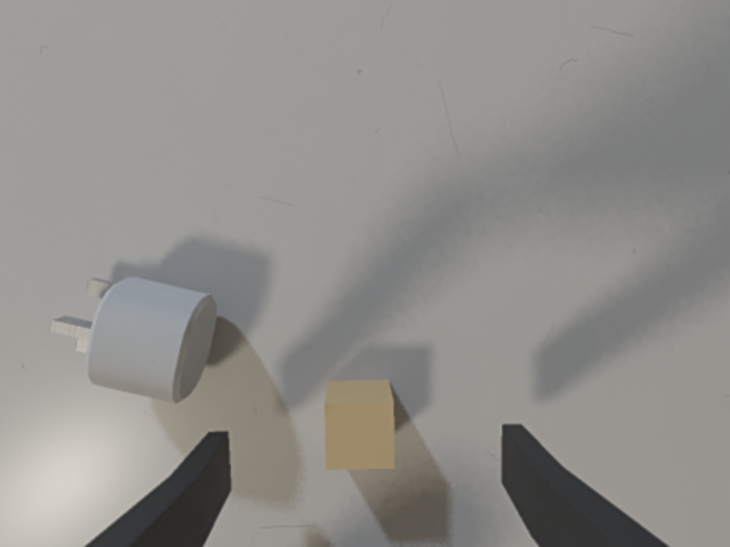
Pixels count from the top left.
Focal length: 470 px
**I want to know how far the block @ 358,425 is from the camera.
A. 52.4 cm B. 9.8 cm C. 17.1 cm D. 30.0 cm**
C

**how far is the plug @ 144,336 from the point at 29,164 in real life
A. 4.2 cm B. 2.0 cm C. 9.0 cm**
C

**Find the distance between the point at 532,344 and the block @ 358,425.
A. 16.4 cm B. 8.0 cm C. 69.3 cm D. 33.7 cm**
B

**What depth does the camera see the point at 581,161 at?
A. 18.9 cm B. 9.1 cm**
A

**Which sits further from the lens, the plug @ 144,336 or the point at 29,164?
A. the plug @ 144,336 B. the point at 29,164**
B

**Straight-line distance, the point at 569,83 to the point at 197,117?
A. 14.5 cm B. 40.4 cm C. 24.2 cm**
A

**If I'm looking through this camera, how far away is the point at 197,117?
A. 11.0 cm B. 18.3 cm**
B

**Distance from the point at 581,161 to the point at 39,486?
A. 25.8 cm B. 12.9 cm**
A

